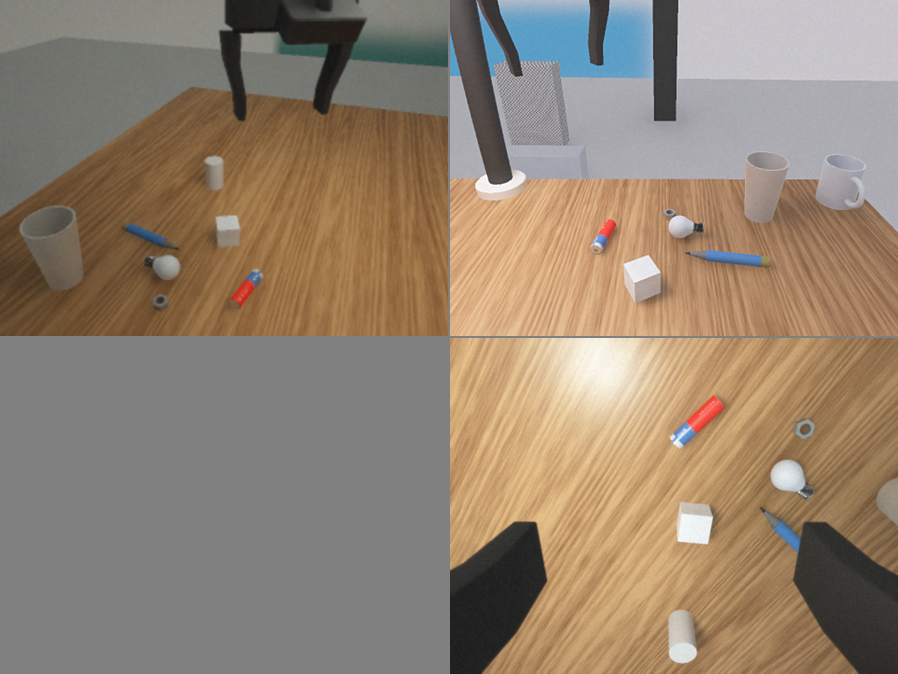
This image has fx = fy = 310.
distance from camera to the marker near column 783, row 530?
A: 70 cm
B: 126 cm
C: 39 cm
D: 22 cm

C

distance from camera to the battery near column 697, row 422?
A: 70 cm
B: 147 cm
C: 34 cm

C

distance from camera to the cube near column 694, row 523?
A: 66 cm
B: 36 cm
C: 121 cm

B

distance from camera to the surface at column 682, row 434?
A: 34 cm
B: 61 cm

A

distance from camera to the cylinder near column 682, row 637?
A: 29 cm
B: 58 cm
C: 41 cm
D: 21 cm

C

